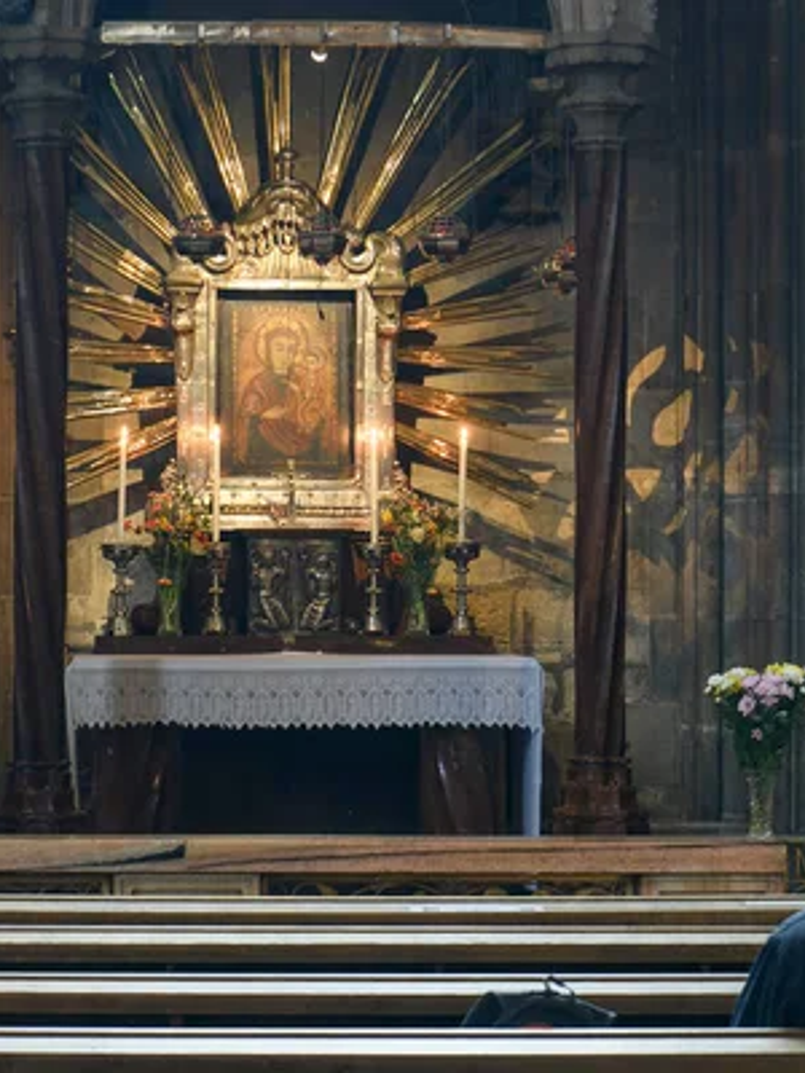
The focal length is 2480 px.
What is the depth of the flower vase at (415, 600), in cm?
1230.5
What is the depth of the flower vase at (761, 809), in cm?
1039.8
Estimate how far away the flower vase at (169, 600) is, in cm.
1232.8
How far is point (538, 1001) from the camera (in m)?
4.547
